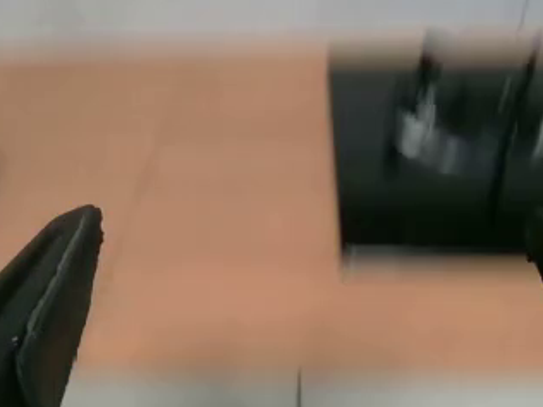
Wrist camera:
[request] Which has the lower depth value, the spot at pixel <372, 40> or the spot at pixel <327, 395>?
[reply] spot at pixel <327, 395>
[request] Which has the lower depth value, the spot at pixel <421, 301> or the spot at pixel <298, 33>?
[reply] spot at pixel <421, 301>
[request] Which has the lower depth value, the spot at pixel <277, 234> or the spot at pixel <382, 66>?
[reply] spot at pixel <277, 234>
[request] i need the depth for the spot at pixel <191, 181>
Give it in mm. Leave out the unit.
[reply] 549
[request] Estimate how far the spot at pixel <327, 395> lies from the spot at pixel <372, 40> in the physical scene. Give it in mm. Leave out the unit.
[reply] 543
